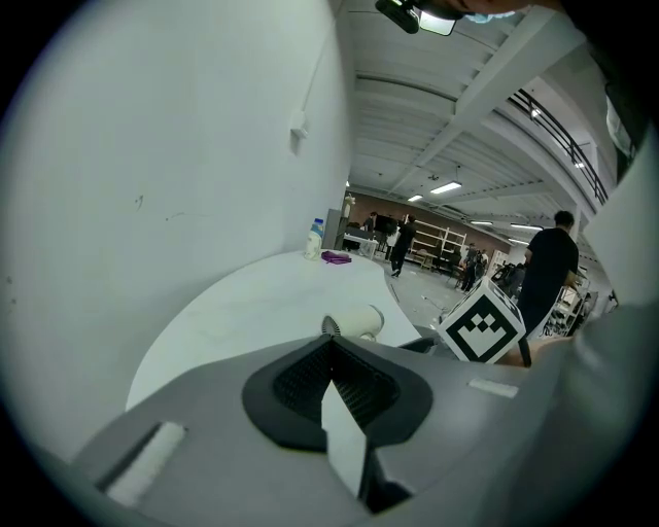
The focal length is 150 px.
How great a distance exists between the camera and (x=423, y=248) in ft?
15.850

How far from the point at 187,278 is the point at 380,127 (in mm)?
3053

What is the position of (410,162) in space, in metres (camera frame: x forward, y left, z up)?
(2.862, -1.824, 2.147)

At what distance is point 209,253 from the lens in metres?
0.350

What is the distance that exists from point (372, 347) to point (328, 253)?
2.309 ft

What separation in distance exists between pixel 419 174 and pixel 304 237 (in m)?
3.803

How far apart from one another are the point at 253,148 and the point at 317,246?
470 millimetres

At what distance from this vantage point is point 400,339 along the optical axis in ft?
1.066

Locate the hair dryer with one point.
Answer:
(355, 322)

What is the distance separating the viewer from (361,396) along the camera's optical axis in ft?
0.233

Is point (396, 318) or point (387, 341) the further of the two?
point (396, 318)

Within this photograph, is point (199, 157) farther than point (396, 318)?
No

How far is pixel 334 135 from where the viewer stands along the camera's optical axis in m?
1.043

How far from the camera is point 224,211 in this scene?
36.6cm

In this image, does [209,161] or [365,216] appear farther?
[365,216]

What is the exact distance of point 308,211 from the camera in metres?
1.005

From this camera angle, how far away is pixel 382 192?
4.710 meters

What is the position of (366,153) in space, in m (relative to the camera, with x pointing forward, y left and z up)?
(3.111, -0.880, 2.421)
